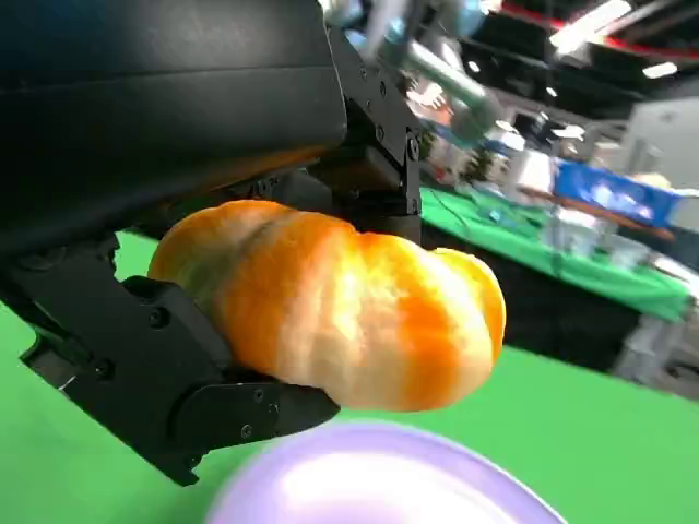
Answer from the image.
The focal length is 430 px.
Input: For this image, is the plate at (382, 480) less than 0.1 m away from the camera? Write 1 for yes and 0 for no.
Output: 0
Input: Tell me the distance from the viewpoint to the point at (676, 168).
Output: It's roughly 1.205 m from the lens.
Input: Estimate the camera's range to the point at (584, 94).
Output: Close to 4.277 m.
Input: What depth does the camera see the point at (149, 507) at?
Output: The point at (149, 507) sits about 0.199 m away.
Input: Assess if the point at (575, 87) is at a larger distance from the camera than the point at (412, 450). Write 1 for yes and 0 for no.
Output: 1
